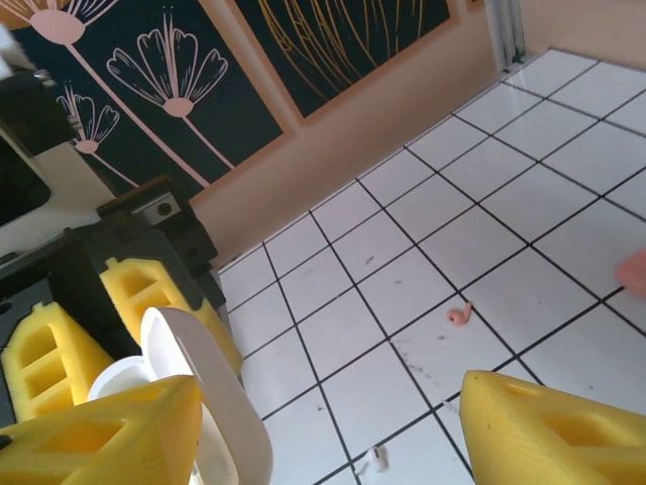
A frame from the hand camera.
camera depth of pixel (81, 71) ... 21.3 inches
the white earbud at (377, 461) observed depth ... 15.2 inches
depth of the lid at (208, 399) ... 3.6 inches
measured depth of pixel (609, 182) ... 18.5 inches
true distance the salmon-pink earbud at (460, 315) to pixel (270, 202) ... 16.9 inches
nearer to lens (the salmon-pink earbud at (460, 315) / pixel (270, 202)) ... the salmon-pink earbud at (460, 315)
